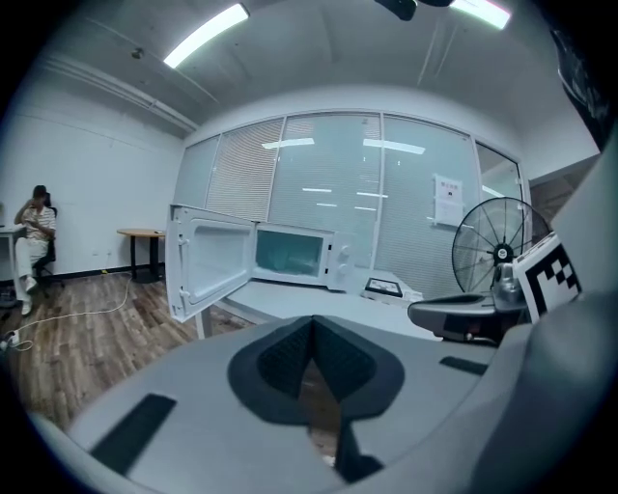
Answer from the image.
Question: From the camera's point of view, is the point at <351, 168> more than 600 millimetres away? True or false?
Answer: true

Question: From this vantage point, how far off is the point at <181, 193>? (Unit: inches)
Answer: 76.4 inches

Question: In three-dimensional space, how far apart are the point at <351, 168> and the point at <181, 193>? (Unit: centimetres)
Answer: 271.3 centimetres

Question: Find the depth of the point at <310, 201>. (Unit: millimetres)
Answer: 1356 millimetres

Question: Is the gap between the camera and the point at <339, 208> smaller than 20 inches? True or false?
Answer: false

